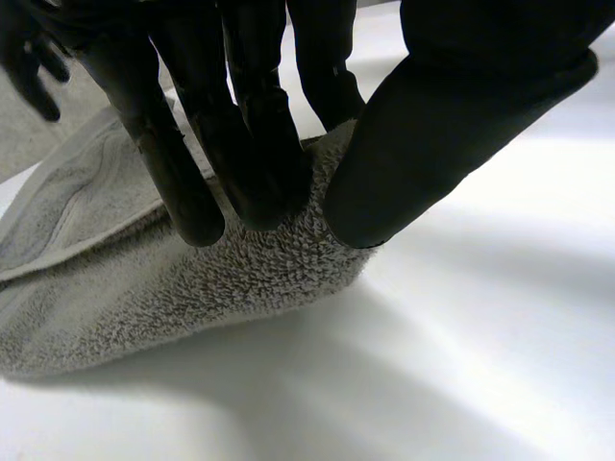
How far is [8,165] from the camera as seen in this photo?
65.8 cm

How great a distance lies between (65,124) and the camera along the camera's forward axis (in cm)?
70.3

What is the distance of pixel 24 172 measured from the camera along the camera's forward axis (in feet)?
2.179

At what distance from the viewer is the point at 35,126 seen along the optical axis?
0.671m
